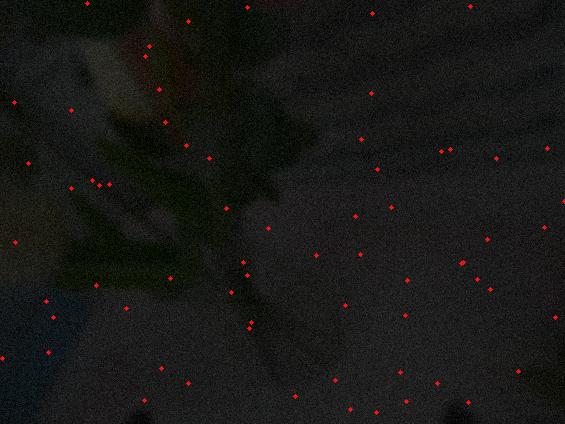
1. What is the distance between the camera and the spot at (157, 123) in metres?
0.152
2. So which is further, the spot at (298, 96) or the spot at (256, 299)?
spot at (298, 96)
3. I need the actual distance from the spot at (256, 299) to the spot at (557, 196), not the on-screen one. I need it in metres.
0.294
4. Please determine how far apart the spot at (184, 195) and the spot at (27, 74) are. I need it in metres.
0.648
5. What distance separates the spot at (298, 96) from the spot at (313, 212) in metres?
0.143
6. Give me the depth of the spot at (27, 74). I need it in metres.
0.647
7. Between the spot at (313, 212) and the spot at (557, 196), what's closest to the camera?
spot at (557, 196)
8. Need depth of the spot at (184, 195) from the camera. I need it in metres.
0.186
